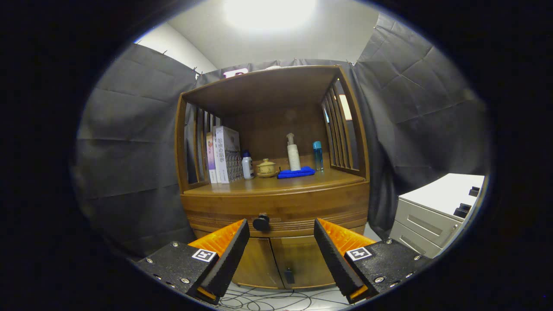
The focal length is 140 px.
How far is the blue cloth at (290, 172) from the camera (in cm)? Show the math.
True size ≈ 13.3 cm
Edges: (278, 175), (314, 169)
Apparent size = √((314 - 278)² + (175 - 169)²) = 36 px
Distance from the camera = focal length · true size / apparent size = 140 · 13.3 / 36 = 51.7 cm
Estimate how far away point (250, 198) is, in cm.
32.2
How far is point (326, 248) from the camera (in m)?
0.092
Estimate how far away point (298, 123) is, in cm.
68.8
